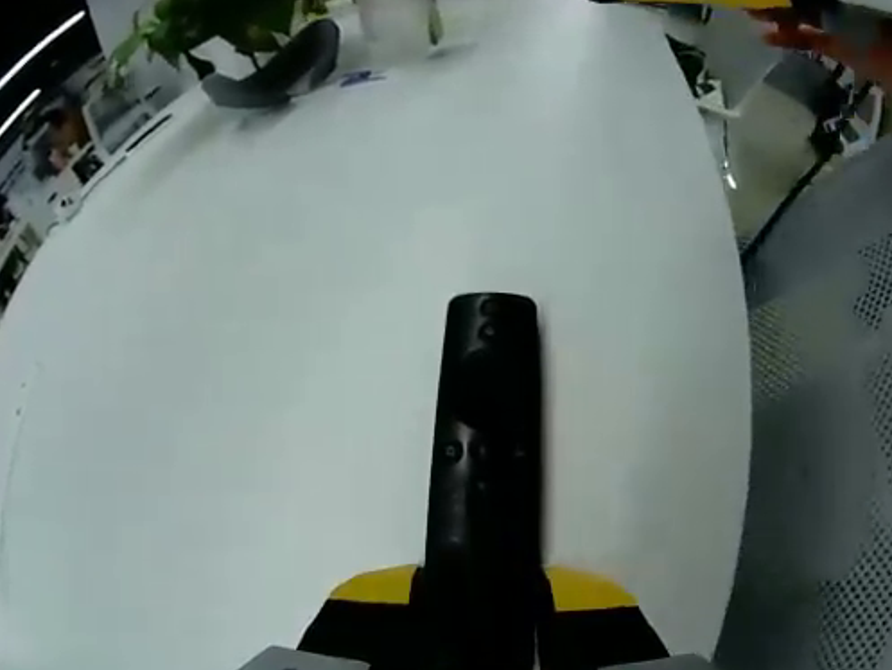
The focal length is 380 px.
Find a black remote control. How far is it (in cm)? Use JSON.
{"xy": [480, 577], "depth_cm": 10.2}
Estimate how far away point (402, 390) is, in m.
0.16
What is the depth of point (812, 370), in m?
0.13
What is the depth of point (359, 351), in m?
0.17
